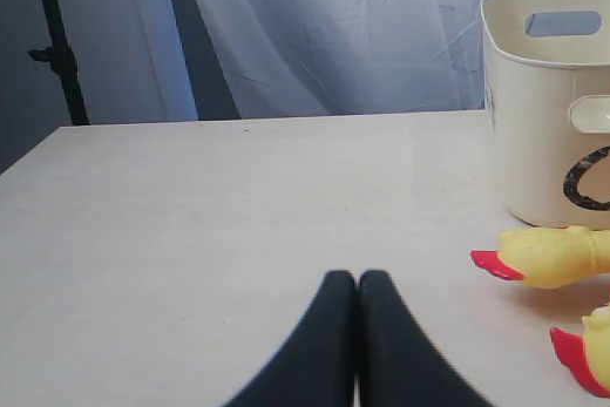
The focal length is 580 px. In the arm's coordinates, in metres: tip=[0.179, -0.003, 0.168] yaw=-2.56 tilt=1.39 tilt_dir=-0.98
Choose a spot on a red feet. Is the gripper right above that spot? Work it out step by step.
Red feet: at (486, 259)
Spot straight below the gripper: below the picture
Error right in the picture ~ 0.079 m
Error up in the picture ~ 0.207 m
Picture right, in the arm's axes = (cos(yaw), sin(yaw)) = (cos(-2.56), sin(-2.56)) = (-0.836, -0.549)
Picture up, in the arm's axes = (-sin(yaw), cos(yaw)) = (0.549, -0.836)
Move = error right * picture right + error up * picture up = 0.079 * (-0.836, -0.549) + 0.207 * (0.549, -0.836) = (0.048, -0.216) m
New position = tip + move = (0.179, -0.003) + (0.048, -0.216) = (0.227, -0.219) m
Distance to move = sqrt(0.048**2 + (-0.216)**2) = 0.221 m
Lined up (within 0.02 m)? 0.221 >= 0.02, so no
